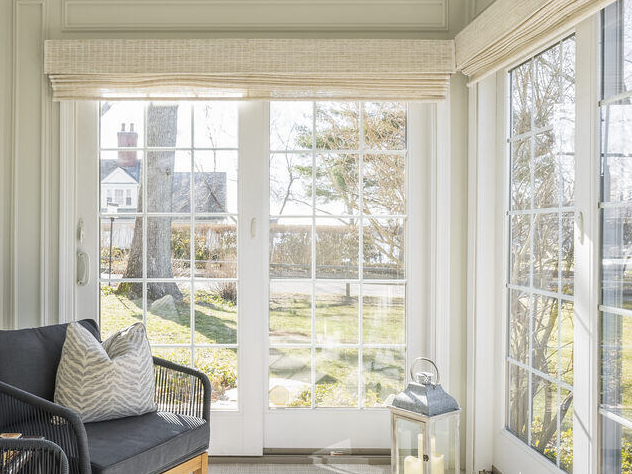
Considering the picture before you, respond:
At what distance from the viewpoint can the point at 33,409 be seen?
2.32 m

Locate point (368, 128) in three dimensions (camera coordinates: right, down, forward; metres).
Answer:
(0.26, -0.56, 3.55)

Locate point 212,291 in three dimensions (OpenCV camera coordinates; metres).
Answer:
(-0.54, 0.28, 3.48)

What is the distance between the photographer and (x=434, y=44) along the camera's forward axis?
338cm

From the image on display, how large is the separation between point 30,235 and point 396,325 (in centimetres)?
194

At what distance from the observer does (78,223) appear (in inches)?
132

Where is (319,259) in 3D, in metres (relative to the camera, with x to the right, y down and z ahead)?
(0.01, 0.12, 3.55)

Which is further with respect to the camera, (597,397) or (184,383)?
(184,383)

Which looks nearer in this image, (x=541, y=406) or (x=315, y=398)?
(x=541, y=406)

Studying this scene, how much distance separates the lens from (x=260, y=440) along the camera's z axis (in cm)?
348

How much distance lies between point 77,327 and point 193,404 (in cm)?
58

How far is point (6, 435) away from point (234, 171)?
67.7 inches

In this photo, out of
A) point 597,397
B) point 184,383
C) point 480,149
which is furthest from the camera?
point 480,149

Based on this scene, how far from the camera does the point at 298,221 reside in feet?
11.6

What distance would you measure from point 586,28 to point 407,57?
1.06 m

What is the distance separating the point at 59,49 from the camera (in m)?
3.20

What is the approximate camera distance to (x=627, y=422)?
222 centimetres

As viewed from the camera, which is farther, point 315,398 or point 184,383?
point 315,398

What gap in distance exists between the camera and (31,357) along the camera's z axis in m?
2.57

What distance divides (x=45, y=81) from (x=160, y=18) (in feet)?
2.18

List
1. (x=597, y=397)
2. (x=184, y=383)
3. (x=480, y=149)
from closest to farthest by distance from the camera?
1. (x=597, y=397)
2. (x=184, y=383)
3. (x=480, y=149)

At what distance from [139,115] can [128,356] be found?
4.46 feet

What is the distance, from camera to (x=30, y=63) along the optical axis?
10.7 feet
